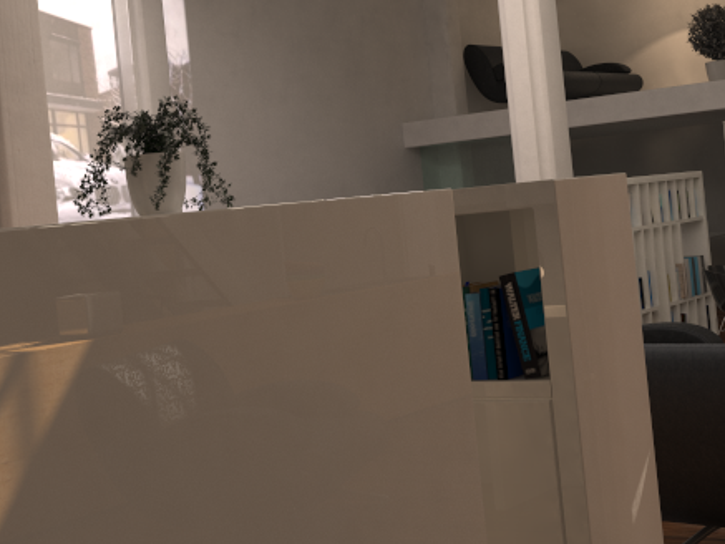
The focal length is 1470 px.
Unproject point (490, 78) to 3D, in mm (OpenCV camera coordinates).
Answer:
(1859, -2813, 21265)

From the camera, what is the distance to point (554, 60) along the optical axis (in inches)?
521

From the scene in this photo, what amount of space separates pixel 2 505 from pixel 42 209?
5484mm

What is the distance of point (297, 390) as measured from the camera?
3.53 metres

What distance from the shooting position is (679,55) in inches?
910

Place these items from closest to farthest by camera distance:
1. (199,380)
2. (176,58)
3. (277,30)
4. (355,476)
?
(199,380) < (355,476) < (176,58) < (277,30)

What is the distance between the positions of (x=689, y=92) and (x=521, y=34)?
559cm

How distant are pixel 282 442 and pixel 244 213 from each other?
0.54m

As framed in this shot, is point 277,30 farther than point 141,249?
Yes

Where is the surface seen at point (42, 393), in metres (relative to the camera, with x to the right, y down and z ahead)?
(-0.62, 0.24, 2.87)

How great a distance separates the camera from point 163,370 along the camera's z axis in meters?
3.15

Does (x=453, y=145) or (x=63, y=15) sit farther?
(x=453, y=145)

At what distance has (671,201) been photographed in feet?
49.3

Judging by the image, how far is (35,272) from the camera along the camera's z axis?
2871mm

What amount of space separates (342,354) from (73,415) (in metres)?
0.92

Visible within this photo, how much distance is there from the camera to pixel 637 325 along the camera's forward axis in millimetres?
5112

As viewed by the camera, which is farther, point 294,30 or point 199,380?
point 294,30

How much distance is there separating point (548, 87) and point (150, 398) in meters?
10.4

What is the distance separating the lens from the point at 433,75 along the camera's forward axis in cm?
2111

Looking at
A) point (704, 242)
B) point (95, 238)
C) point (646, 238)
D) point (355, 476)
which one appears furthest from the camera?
point (704, 242)

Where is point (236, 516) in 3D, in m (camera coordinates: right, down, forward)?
(-0.28, 0.54, 3.33)

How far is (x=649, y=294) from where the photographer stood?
14370 mm

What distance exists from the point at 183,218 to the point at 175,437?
47 cm
